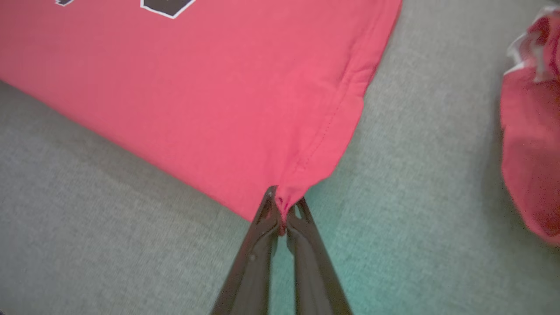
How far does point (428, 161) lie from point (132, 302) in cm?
19.7

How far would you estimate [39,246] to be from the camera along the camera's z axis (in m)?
0.134

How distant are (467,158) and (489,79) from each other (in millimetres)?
68

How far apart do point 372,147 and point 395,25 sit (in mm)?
104

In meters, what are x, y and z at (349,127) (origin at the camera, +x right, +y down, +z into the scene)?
(0.040, -0.028, 0.126)

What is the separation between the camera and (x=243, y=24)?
0.489 ft

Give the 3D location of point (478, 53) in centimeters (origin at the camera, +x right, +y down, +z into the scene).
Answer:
(14.9, -9.1, 15.5)

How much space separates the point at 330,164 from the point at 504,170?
3.60 inches

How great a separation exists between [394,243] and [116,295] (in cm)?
16.7

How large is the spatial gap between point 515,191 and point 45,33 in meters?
0.320

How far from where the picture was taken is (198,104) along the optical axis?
135 millimetres

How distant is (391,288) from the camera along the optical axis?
0.388 ft

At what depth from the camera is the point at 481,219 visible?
0.124 meters

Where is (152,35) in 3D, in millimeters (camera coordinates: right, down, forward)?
(-89, -98, 147)

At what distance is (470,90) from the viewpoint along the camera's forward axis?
144 mm

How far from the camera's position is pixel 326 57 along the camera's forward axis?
0.140 metres

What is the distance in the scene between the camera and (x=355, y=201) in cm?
12.7

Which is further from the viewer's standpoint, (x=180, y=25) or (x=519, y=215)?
(x=180, y=25)

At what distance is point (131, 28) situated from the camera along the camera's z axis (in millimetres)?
149
